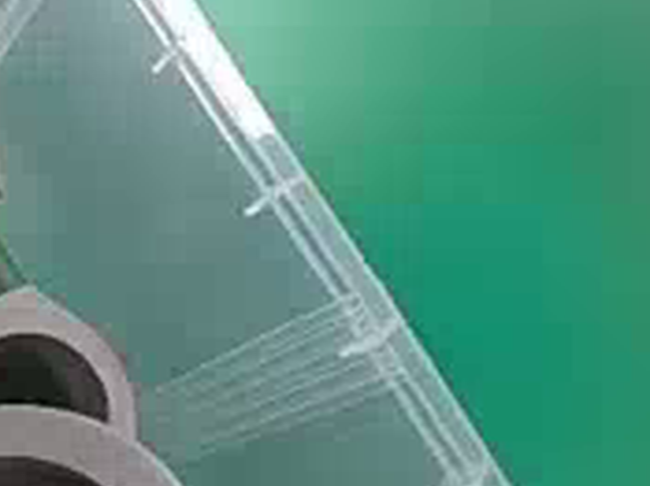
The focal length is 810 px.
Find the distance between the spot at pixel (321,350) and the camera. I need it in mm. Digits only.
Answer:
233
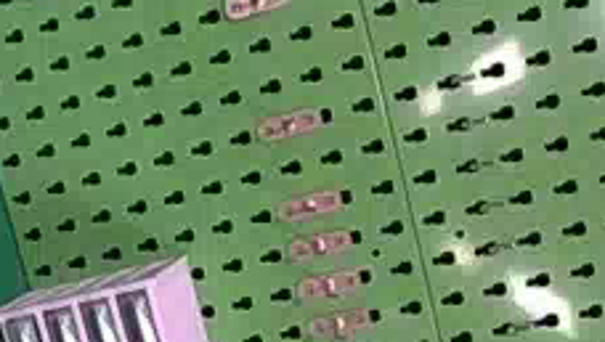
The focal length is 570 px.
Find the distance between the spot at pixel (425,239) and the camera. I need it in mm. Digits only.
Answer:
696
